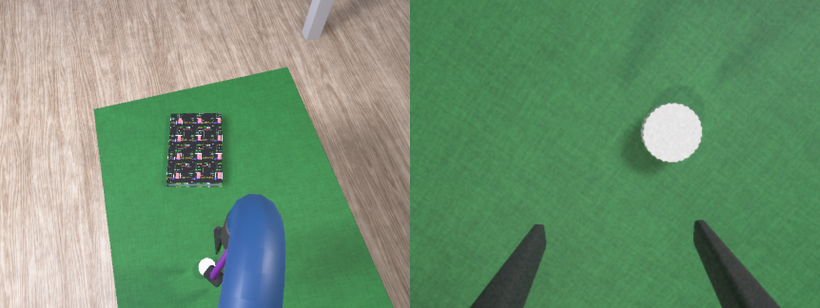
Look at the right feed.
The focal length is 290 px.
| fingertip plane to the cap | 108 millimetres. |
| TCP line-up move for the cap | Right: 40 millimetres, up: 17 millimetres. |
